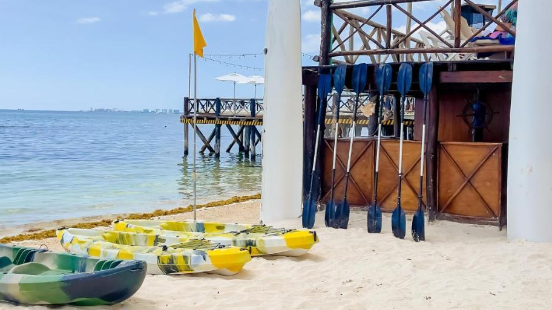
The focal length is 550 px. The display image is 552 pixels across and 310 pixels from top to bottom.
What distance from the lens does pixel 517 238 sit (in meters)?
7.12

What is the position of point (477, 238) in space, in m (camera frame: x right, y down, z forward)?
(2.72, 1.13, 7.65)

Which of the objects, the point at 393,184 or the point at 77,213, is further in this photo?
the point at 77,213

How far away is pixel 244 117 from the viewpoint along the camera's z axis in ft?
91.8

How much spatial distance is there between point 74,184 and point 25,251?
43.2ft

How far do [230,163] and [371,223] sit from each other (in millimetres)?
19826

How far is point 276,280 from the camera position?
6.01 metres

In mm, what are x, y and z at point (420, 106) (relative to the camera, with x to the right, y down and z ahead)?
(2755, -930, 10686)

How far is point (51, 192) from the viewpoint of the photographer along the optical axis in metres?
16.5

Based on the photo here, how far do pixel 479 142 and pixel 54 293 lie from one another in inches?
248

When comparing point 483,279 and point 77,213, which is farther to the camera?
point 77,213

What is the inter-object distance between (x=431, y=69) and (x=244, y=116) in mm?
20488

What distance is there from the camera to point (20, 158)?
92.5 ft

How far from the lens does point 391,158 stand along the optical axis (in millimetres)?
8895

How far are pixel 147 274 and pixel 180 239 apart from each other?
0.83 meters

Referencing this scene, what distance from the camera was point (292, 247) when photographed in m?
6.75

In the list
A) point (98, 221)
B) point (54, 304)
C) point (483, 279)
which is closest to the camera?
point (54, 304)

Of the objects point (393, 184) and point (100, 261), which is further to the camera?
point (393, 184)

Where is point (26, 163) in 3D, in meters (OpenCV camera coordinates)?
(-11.75, 0.40, 25.72)

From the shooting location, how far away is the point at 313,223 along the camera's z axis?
8.43m

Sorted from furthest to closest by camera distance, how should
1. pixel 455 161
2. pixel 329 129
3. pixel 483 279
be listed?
pixel 329 129
pixel 455 161
pixel 483 279

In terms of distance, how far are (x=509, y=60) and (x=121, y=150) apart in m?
33.1

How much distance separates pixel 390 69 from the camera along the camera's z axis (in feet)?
27.6
